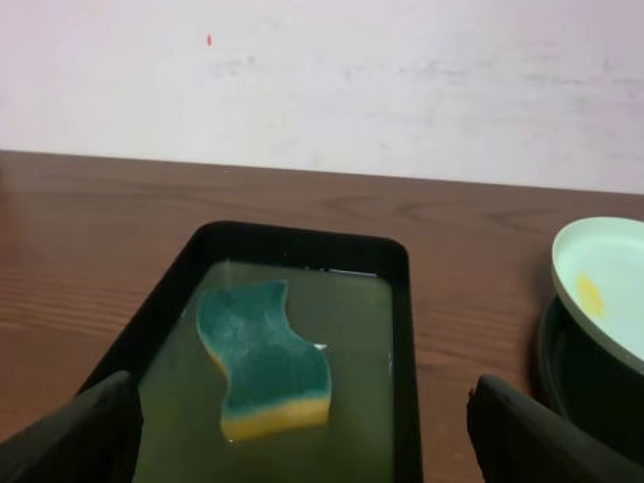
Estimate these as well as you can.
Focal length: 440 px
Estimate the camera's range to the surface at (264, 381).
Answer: 25.9 centimetres
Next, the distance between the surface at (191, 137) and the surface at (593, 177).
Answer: 53.8 centimetres
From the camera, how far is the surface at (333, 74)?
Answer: 52.7 centimetres
